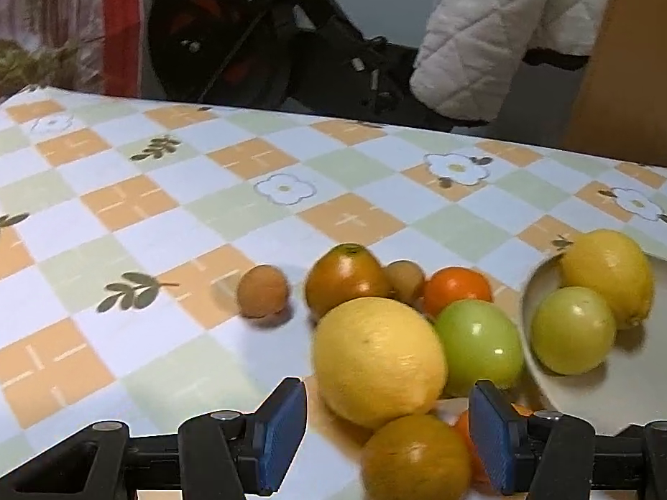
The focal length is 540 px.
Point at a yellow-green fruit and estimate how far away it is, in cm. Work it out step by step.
Pixel: (574, 329)
Edges: (573, 287), (573, 376)
Span in pixels = 376 - 287 = 89 px
Physical span ≈ 4.7 cm
Depth = focal length · physical span / span in pixels = 540 · 4.7 / 89 = 28.5 cm
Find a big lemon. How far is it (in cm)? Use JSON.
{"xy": [380, 361], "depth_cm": 21.0}
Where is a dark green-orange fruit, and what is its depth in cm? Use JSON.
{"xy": [416, 465], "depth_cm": 18.6}
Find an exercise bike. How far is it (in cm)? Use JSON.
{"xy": [254, 16], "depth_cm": 108.9}
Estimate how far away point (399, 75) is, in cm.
101.9
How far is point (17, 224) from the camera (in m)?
0.30
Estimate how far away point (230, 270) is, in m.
0.31
